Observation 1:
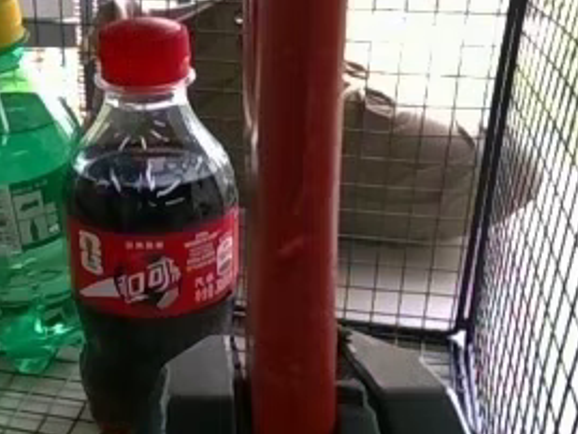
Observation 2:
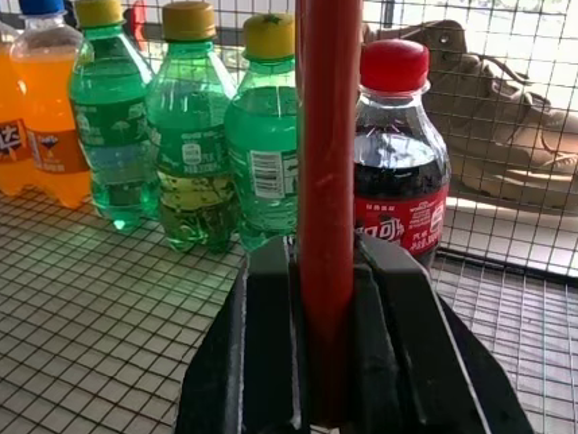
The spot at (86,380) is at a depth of 0.265 metres.
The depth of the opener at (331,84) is 0.063 metres.
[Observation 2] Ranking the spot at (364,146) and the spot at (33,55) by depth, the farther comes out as the spot at (33,55).
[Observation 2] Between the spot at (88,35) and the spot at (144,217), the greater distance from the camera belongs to the spot at (144,217).
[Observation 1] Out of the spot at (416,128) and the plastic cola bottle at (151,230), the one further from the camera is the spot at (416,128).
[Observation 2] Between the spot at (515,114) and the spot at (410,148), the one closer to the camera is the spot at (410,148).
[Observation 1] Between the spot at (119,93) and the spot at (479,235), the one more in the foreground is the spot at (119,93).
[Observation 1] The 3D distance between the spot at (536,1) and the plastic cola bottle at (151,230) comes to 0.175 metres.
